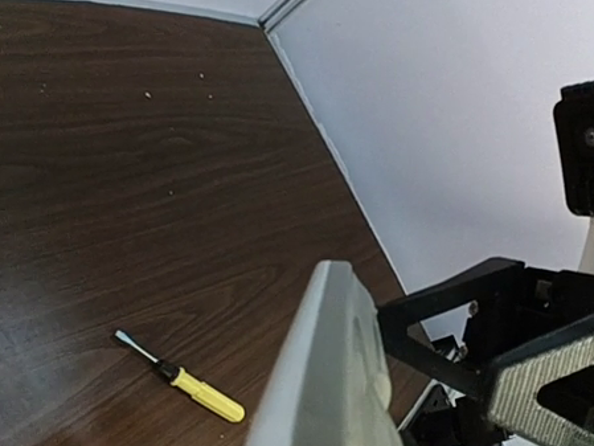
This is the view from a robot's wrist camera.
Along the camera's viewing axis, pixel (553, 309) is 16.5 centimetres out.
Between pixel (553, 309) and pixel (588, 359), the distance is 7.6 centimetres.
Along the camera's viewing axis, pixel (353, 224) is 71.8 centimetres out.
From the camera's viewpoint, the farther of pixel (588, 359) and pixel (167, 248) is pixel (167, 248).
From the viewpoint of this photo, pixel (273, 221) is 58.8 centimetres away.
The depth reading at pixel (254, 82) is 69.7 centimetres.
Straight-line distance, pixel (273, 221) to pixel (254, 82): 25.2 centimetres.
